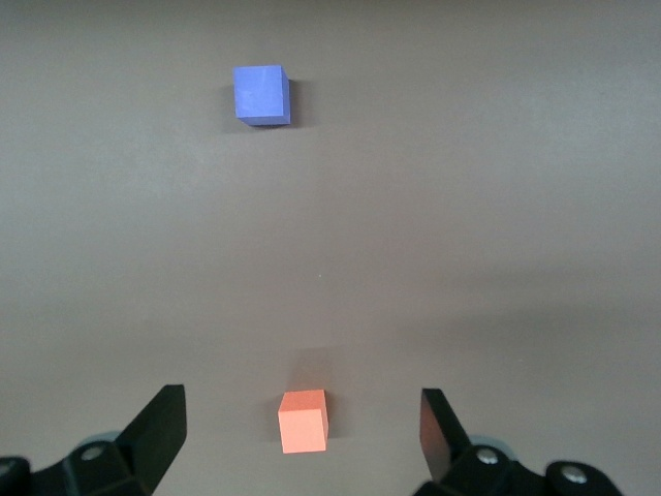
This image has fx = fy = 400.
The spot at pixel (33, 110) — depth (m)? Roughly 0.561 meters
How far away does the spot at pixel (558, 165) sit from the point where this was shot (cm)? Roughly 54.7 centimeters
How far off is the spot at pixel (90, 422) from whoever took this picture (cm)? Roughly 62.5 centimeters
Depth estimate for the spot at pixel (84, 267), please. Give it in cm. Roughly 59.0 centimeters
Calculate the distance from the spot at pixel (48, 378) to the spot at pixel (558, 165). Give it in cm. Roughly 82.1 centimeters
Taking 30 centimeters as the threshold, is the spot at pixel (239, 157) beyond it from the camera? Yes
